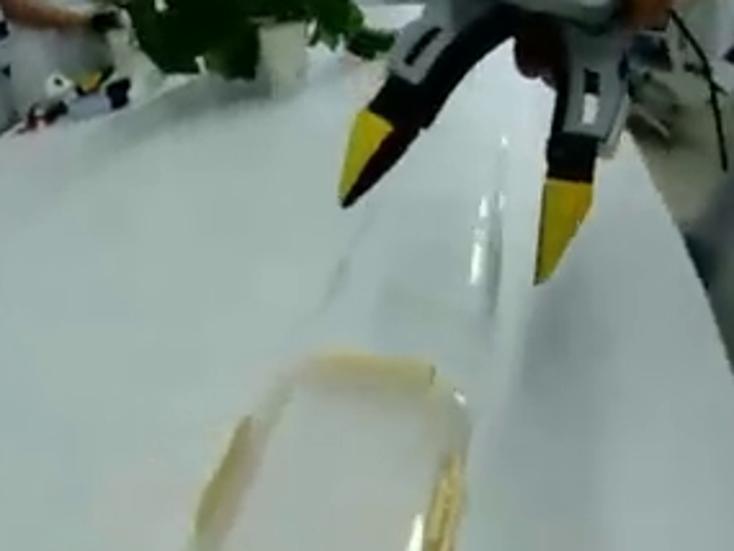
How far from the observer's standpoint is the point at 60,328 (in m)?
0.37

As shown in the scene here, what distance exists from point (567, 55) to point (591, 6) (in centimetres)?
3.3

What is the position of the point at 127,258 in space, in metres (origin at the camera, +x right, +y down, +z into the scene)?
(-0.203, -0.022, 0.440)

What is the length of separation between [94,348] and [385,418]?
8.30 inches

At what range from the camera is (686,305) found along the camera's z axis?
0.35 meters

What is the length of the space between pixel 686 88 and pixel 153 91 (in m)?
4.62

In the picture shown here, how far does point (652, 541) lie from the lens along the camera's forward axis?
20.7cm

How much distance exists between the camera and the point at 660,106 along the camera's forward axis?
328.2 centimetres

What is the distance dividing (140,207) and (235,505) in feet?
1.25

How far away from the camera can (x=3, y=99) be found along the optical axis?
2.31 metres

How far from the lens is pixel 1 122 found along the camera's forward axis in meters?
2.31

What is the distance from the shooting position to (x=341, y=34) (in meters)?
0.82

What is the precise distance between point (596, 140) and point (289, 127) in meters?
0.51

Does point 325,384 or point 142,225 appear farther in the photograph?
point 142,225

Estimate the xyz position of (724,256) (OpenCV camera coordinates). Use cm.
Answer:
(30.0, -3.4, 39.4)

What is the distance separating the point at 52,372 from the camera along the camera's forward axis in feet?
1.07

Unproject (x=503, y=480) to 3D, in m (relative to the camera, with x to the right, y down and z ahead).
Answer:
(0.067, 0.096, 0.243)

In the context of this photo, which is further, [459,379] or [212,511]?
[459,379]

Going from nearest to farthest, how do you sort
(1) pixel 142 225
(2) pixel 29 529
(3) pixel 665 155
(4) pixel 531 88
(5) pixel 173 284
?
(2) pixel 29 529 → (5) pixel 173 284 → (1) pixel 142 225 → (4) pixel 531 88 → (3) pixel 665 155

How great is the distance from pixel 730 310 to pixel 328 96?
1.997 ft

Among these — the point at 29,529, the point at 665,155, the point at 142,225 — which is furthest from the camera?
the point at 665,155

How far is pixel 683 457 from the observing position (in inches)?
9.68
